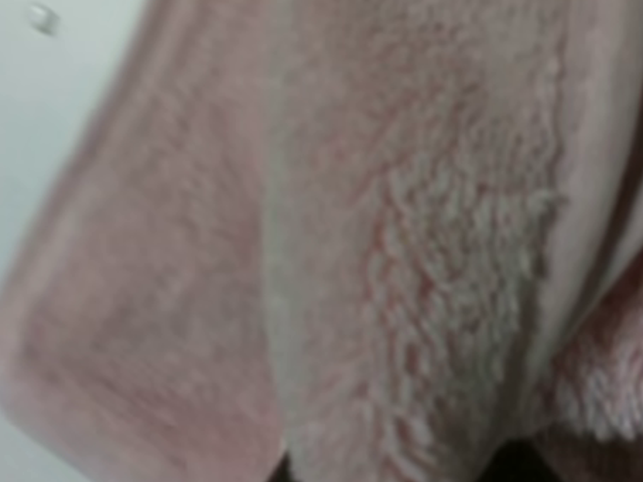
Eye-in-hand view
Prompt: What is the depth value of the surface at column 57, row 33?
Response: Approximately 20.1 centimetres.

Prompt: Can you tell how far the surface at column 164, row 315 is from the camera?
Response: The depth is 19.3 centimetres.

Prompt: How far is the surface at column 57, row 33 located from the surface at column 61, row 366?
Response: That's roughly 7.6 centimetres.

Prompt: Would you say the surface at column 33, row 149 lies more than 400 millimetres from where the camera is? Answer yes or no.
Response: No.

